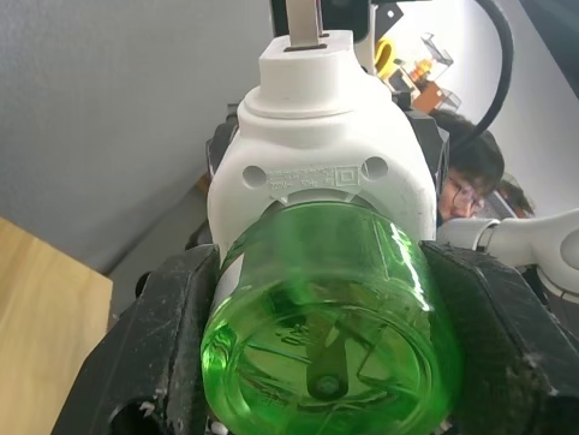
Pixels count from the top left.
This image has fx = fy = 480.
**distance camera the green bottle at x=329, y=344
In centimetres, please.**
Approximately 8 centimetres

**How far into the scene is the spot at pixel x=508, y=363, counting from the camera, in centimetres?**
Approximately 6 centimetres

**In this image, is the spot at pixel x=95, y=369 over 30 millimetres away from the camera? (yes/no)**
Yes

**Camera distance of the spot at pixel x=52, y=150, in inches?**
Approximately 28 inches

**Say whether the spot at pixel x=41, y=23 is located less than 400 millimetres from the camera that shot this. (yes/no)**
No

